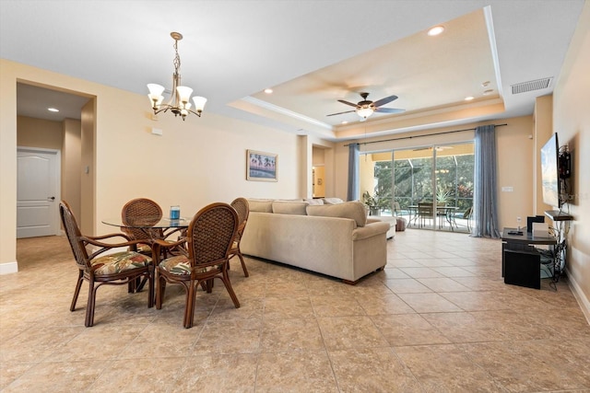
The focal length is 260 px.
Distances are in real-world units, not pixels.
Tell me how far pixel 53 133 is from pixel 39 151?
1.60ft

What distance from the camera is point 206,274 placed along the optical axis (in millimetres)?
2154

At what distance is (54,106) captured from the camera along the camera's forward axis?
16.5 feet

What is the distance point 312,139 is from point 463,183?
4220 millimetres

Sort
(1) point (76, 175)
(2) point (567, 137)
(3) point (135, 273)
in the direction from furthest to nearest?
(1) point (76, 175) → (2) point (567, 137) → (3) point (135, 273)

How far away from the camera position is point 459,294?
2.63 metres

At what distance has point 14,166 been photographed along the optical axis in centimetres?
336

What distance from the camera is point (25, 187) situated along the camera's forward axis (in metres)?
5.82

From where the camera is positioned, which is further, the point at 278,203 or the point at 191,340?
the point at 278,203

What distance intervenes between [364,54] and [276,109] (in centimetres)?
279

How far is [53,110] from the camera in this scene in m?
5.30

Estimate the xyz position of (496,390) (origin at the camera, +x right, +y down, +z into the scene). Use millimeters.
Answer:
(1047, 1011, 1354)

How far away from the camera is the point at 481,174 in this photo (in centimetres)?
600

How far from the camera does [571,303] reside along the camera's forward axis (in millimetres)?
2393

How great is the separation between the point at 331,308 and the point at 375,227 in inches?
48.1

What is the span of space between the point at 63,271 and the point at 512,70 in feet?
21.0

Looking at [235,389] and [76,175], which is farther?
[76,175]

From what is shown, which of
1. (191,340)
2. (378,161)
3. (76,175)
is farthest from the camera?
(378,161)

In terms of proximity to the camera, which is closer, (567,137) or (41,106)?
(567,137)

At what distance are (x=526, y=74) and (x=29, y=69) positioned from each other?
6543mm

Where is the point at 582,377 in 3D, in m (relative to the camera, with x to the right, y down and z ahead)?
(1.59, 1.01, 1.44)

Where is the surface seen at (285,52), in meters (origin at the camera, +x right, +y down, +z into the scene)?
(-0.11, -1.70, 3.06)

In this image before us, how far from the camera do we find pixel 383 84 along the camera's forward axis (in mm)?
4543
